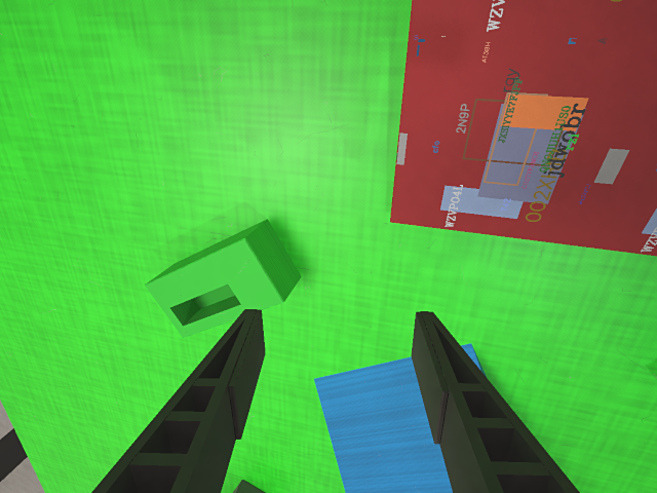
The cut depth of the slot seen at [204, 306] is 1.7 cm.
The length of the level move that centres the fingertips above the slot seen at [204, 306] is 10.0 cm.
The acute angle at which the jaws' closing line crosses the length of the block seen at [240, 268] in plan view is 29 degrees.
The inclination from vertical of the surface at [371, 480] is 63 degrees.
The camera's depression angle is 61 degrees.
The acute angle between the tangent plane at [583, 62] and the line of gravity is 77 degrees.
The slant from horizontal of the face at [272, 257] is 90 degrees.
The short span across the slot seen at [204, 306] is 1.3 cm.
